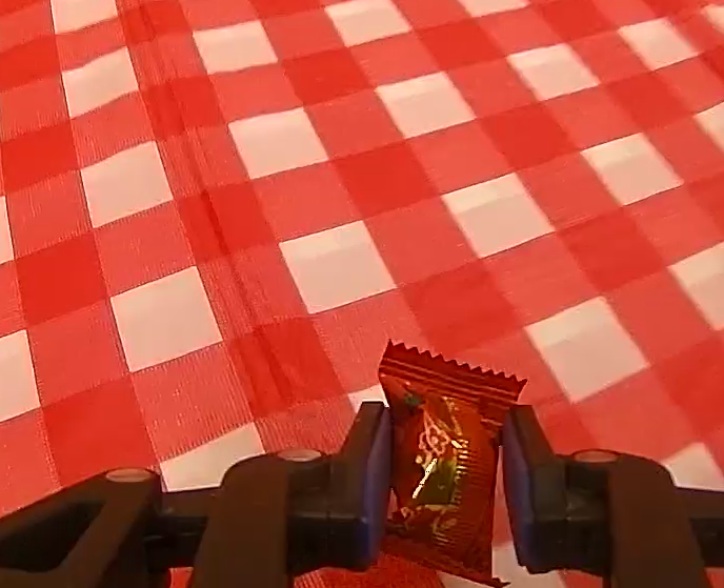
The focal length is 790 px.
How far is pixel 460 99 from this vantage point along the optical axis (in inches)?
11.16

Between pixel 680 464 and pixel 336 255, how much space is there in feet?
0.39

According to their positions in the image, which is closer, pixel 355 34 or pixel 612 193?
pixel 612 193

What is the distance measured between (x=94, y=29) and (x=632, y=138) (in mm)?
221

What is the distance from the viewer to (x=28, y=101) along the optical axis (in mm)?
278

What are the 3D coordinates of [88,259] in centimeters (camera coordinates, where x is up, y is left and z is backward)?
(1.0, 8.7, -23.8)

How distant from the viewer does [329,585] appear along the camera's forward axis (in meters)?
0.18

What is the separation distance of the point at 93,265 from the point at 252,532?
0.566 feet

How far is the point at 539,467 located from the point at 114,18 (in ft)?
0.90

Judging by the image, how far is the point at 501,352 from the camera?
0.737ft

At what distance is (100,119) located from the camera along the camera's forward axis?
0.27m

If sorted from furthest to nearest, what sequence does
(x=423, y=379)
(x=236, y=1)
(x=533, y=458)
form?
(x=236, y=1), (x=423, y=379), (x=533, y=458)

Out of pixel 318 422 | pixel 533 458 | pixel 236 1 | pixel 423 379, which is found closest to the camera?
pixel 533 458

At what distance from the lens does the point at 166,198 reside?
252 millimetres

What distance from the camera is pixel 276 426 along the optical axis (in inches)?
8.21

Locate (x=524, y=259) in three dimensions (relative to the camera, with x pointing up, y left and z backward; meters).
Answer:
(0.011, -0.051, -0.244)

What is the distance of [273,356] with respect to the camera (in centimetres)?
22.1

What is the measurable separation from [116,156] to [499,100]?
5.56 inches

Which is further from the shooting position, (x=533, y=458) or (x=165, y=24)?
(x=165, y=24)

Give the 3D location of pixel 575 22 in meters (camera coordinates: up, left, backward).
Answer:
(0.116, -0.090, -0.313)

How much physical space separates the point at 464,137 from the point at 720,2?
16.7cm

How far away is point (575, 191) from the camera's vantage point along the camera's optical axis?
0.26 metres

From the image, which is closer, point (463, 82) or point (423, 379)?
point (423, 379)
